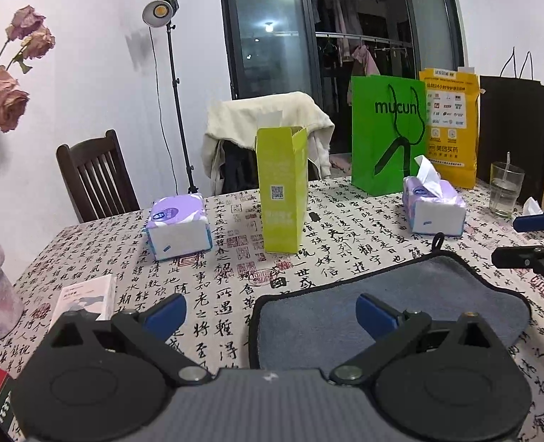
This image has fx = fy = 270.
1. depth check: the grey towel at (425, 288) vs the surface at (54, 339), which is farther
the grey towel at (425, 288)
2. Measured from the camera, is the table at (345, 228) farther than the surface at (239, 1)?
no
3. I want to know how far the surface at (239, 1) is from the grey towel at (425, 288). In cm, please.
roughly 217.9 centimetres
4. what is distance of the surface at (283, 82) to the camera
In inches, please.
roughly 74.2 inches
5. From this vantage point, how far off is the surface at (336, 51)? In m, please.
roughly 2.638 metres
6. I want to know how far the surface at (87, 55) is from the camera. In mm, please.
roughly 729 millimetres
